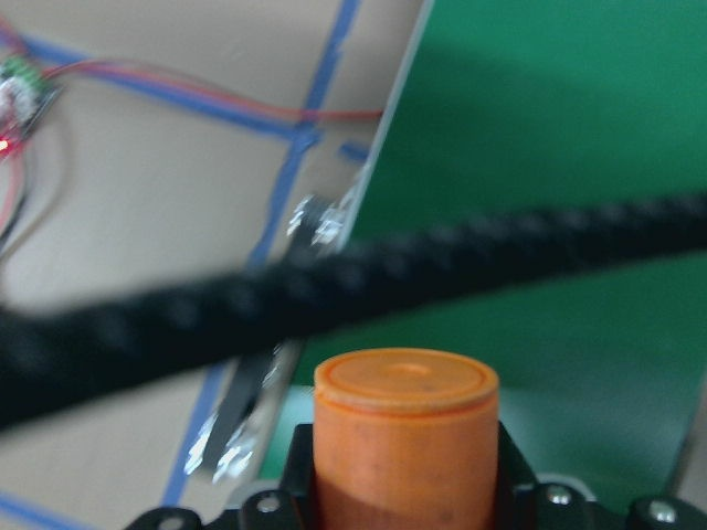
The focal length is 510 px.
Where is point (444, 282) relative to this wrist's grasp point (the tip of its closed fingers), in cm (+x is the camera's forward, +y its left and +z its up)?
(3.7, -2.1, 5.2)

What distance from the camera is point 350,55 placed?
279mm

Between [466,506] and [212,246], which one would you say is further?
[212,246]

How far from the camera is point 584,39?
202 millimetres

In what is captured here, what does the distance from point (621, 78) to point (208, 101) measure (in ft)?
0.672

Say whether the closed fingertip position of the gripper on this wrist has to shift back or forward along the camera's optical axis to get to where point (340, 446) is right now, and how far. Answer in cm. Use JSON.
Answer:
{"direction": "back", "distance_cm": 4.5}

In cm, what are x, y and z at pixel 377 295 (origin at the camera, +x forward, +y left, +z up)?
(19.6, -0.8, -1.1)

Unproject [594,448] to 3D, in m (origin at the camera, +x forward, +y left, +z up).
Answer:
(0.198, -0.092, -0.070)

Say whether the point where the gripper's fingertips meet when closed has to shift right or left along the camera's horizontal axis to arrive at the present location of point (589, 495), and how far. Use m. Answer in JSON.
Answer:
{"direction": "right", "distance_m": 0.037}

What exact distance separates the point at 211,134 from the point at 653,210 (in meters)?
0.219

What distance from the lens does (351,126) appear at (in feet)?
0.911

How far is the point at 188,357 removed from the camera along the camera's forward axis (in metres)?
0.181

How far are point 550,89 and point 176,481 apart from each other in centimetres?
26.9

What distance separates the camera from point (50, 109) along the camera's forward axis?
0.950 feet

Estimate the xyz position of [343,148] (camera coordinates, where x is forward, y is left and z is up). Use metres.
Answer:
(0.278, 0.007, 0.064)

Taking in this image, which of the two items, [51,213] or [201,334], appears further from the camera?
[51,213]

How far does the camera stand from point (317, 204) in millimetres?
237

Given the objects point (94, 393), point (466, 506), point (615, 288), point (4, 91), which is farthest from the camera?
point (4, 91)

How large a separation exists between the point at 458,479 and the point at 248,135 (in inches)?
8.81

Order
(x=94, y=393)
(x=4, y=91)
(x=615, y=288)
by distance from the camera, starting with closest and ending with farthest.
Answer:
1. (x=94, y=393)
2. (x=615, y=288)
3. (x=4, y=91)

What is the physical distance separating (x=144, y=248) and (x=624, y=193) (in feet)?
0.783

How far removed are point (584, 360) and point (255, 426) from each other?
0.135 m

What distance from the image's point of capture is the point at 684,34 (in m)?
0.202

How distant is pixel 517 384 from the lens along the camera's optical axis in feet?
0.657

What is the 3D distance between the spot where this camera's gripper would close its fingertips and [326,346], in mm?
56

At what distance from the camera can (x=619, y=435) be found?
0.650 ft

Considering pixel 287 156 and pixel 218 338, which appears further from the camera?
pixel 287 156
